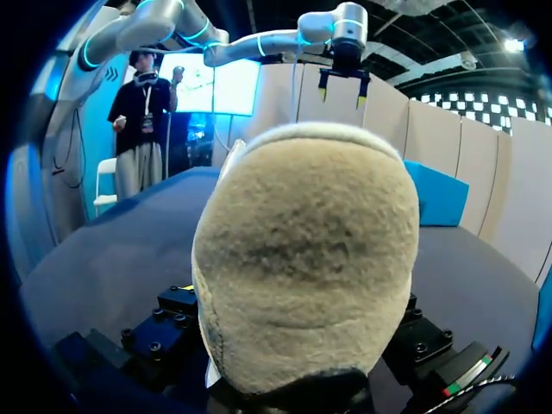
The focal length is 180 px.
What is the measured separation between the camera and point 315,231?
45mm

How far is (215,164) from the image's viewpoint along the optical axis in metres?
1.905

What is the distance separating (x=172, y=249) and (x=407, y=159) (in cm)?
247.1

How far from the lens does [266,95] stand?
162.1 centimetres

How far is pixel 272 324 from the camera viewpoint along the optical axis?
43 mm

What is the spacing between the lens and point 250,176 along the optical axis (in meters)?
0.047

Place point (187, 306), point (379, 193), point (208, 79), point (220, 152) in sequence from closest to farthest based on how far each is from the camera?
point (379, 193) → point (187, 306) → point (208, 79) → point (220, 152)

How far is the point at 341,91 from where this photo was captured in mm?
1509

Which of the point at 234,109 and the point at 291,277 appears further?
the point at 234,109

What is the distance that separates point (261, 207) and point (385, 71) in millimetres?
5973

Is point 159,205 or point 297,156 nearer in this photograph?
point 297,156

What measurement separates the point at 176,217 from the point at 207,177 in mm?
357

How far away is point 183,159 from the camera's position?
1.810 m

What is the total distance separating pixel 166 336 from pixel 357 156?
8.8cm

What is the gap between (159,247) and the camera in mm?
176

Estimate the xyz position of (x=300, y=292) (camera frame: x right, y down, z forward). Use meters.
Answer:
(0.003, 0.021, 0.045)

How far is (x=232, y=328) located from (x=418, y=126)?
2.524 metres

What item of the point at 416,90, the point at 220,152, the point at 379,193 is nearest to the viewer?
the point at 379,193

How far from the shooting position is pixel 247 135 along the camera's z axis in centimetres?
176.4

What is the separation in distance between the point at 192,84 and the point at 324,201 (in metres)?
1.907

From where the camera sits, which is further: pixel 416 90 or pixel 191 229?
pixel 416 90

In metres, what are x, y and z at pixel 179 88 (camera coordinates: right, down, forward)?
(-1.011, -1.156, 1.173)

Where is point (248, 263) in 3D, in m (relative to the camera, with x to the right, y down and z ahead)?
(-0.011, 0.014, 0.047)
